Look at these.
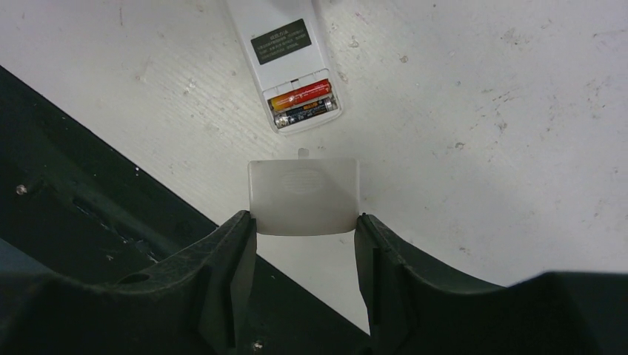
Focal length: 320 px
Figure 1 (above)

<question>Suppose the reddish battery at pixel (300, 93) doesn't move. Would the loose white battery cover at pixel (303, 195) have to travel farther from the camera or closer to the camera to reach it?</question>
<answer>Farther.</answer>
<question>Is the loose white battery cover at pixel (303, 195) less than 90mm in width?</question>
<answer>Yes.</answer>
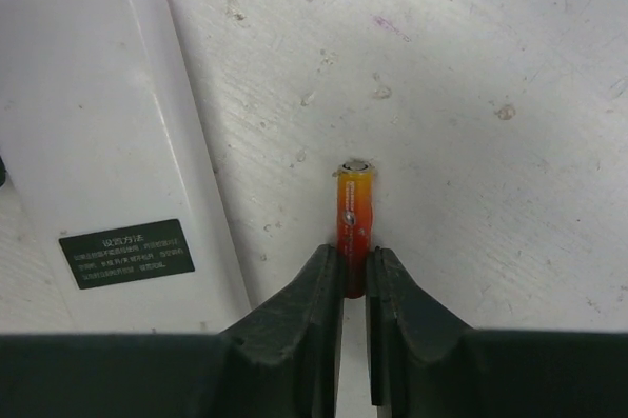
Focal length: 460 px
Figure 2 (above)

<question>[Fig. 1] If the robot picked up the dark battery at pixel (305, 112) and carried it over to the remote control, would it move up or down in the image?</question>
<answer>Up.</answer>
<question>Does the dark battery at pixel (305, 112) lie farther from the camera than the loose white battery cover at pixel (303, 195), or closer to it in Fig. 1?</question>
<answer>Farther.</answer>
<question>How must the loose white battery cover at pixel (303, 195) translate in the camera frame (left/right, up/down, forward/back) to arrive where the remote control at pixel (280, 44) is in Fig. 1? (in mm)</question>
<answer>17mm to the left, then 95mm up, then 70mm forward.</answer>
